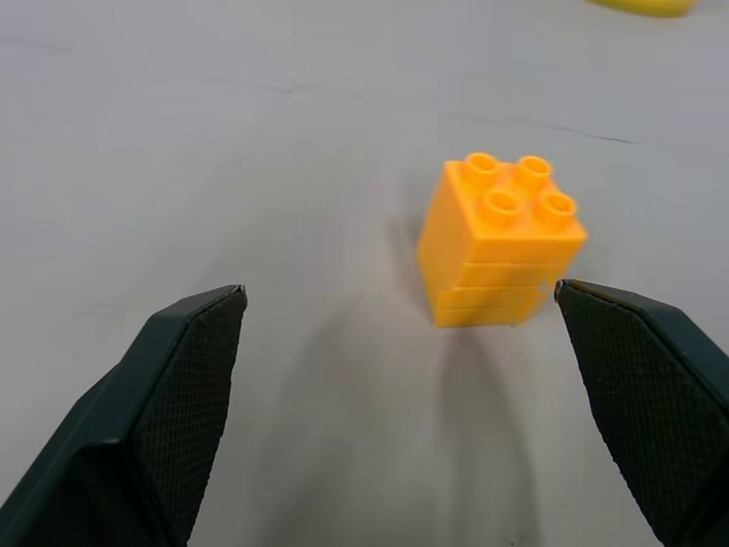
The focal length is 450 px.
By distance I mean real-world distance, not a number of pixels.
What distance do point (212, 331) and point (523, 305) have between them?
0.283ft

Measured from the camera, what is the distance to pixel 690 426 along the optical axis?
60 mm

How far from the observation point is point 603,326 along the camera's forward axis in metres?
0.081

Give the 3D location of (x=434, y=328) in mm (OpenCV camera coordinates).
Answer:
(20, 16, 132)

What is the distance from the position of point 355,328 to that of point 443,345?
0.026 metres

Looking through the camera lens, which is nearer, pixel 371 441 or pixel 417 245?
pixel 371 441

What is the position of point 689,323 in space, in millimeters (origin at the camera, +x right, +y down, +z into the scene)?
(51, 7, 69)

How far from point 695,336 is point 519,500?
5.9cm

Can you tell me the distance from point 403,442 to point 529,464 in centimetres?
3.2

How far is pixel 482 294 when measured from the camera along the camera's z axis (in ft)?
0.395

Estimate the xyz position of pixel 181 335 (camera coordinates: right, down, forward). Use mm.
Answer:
(-28, 9, 68)

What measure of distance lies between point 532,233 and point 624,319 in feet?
0.125

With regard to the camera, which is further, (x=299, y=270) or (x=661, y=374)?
(x=299, y=270)

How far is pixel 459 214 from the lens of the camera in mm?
114

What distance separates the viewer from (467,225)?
110 millimetres

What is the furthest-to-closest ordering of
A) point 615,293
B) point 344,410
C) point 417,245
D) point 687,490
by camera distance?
point 417,245 > point 344,410 > point 615,293 > point 687,490

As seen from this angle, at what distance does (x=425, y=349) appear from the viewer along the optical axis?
0.127m

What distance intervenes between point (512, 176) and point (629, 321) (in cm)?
5.6

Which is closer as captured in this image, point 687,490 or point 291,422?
point 687,490

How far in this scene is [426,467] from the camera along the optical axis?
106 millimetres

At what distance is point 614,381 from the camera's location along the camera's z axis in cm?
7.8

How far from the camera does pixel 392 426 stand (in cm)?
11.1

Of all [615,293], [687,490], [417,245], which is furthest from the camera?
[417,245]
